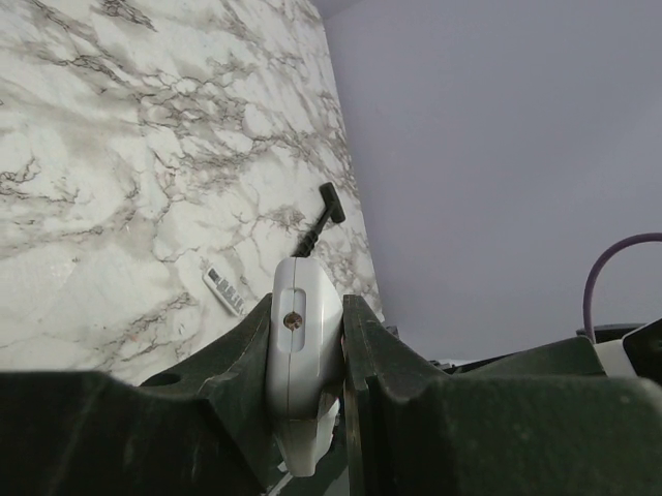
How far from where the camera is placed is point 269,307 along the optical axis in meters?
0.126

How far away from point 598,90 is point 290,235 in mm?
645

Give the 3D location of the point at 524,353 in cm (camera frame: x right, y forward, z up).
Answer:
(10.8, 22.8, -5.7)

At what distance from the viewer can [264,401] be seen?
10.0 centimetres

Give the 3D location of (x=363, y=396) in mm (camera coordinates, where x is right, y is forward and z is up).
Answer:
(5, 65, -23)

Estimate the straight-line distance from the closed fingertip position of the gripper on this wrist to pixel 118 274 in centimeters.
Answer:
21.3

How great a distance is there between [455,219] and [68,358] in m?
0.742

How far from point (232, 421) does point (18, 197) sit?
0.255 m

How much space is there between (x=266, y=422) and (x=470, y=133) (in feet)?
2.766

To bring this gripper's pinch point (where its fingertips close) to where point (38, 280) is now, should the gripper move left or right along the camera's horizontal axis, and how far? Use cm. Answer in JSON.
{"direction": "left", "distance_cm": 17.4}

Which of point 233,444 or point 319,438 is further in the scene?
point 319,438

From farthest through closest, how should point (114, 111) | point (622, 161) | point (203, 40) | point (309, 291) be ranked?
point (622, 161) > point (203, 40) > point (114, 111) > point (309, 291)

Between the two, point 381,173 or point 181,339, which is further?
point 381,173

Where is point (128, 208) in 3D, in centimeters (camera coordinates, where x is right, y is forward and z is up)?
(-16.2, 31.8, 3.5)

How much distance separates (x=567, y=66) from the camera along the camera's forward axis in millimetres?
764

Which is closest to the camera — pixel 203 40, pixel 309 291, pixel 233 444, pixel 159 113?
pixel 233 444

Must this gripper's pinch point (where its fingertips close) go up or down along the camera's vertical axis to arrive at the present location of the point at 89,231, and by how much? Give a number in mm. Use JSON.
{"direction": "up", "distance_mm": 34}

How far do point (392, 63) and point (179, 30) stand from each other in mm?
587

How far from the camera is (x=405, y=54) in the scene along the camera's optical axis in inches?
34.85

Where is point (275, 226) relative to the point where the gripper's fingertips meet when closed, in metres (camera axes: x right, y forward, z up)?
(-0.069, 0.378, 0.053)

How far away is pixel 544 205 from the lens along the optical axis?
0.782m

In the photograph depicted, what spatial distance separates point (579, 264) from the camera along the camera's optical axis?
0.760m

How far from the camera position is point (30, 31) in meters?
0.273

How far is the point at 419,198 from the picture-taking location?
87.5 cm

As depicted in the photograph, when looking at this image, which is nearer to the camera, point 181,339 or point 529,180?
point 181,339

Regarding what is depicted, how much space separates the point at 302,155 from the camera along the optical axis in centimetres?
65.8

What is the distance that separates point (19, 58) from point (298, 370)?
0.978 feet
